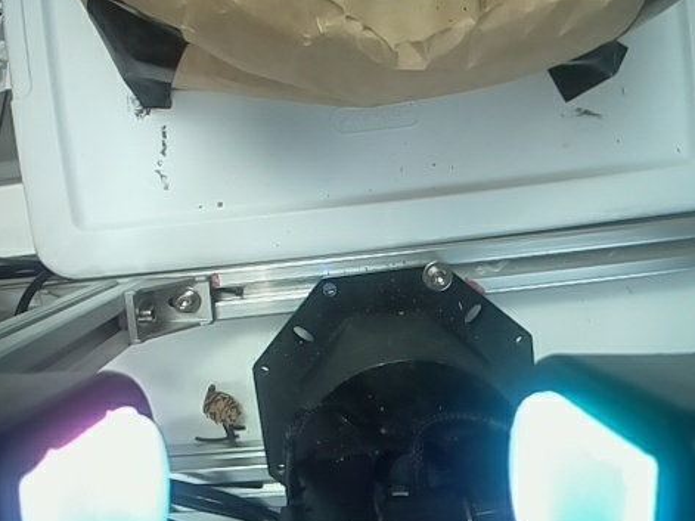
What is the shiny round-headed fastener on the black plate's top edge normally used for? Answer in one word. Fastening
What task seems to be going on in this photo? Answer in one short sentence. No clear task is under way, as the gripper's jaws don't appear to be holding anything.
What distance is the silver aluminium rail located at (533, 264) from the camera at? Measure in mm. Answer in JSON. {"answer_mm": 291}
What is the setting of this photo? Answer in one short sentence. It looks like a robot workspace with a metal frame over a white surface.
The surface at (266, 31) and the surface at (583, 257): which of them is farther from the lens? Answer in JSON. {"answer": "surface at (583, 257)"}
